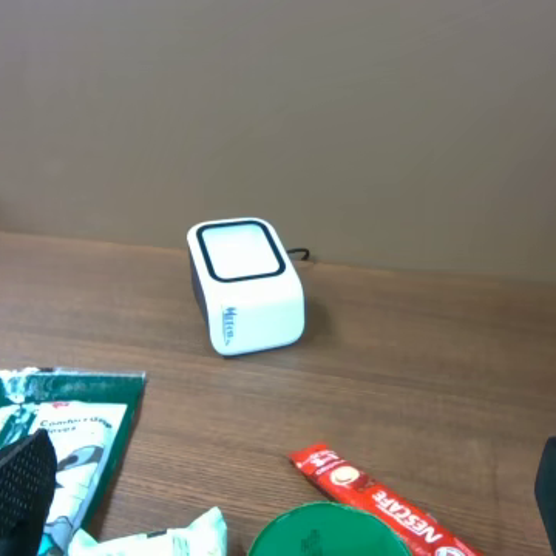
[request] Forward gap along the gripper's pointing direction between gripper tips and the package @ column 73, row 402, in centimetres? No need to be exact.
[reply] About 23 cm.
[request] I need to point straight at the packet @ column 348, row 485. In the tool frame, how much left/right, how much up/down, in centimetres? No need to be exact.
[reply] 3 cm to the right, 17 cm down.
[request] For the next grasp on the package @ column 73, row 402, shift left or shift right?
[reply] Left.
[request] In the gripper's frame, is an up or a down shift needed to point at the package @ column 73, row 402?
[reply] Down.
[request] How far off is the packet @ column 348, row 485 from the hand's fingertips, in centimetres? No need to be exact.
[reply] About 23 cm.
